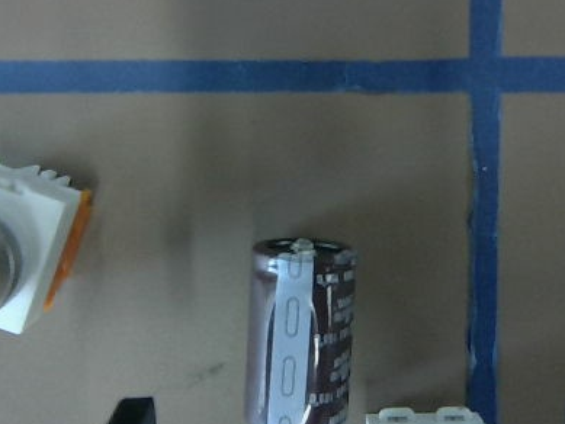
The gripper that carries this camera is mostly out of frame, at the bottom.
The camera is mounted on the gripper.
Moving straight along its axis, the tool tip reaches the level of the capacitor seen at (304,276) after 2.1cm.
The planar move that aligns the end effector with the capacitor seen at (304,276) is 1.2cm to the left and 2.7cm up.
